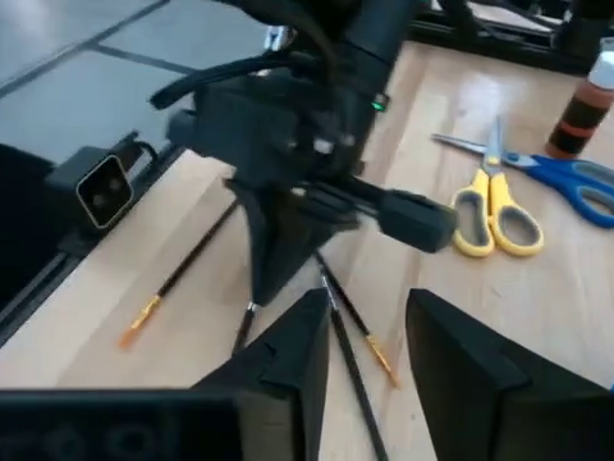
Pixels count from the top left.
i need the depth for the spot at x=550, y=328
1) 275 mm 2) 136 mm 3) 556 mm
1
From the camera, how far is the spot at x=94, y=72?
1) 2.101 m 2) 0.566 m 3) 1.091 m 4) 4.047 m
1
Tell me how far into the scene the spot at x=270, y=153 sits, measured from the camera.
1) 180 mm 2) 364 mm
1
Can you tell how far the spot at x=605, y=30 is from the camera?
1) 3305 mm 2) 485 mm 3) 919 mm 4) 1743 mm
2
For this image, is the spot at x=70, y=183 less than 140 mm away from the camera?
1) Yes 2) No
2
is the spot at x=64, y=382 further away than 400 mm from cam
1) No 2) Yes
1
